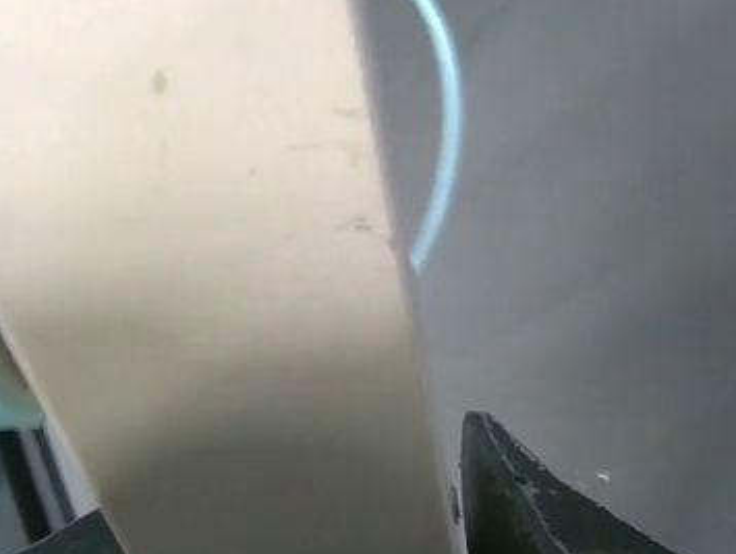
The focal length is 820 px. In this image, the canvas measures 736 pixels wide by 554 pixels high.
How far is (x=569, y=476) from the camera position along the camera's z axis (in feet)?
0.71

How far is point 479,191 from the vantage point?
0.23 metres

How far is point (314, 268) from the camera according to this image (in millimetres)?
65

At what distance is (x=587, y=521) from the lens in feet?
0.29

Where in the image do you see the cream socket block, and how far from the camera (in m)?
[173,233], 0.062 m

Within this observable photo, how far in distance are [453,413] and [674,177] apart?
0.09 m

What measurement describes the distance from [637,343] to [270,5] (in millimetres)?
174

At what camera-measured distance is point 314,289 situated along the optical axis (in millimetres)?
66

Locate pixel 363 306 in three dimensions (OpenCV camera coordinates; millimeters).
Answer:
(0, 2, 67)

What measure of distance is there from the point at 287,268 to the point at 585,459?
0.17m

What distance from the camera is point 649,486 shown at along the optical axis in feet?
0.67

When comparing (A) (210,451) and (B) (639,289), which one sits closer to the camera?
(A) (210,451)

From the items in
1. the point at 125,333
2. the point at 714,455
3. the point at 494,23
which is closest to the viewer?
the point at 125,333

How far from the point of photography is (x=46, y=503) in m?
0.37

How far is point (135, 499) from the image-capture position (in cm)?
7.3

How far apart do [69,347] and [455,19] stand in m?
0.20

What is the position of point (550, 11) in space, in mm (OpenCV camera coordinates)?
(49, -71, 221)

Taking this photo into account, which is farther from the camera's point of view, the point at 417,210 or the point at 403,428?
the point at 417,210
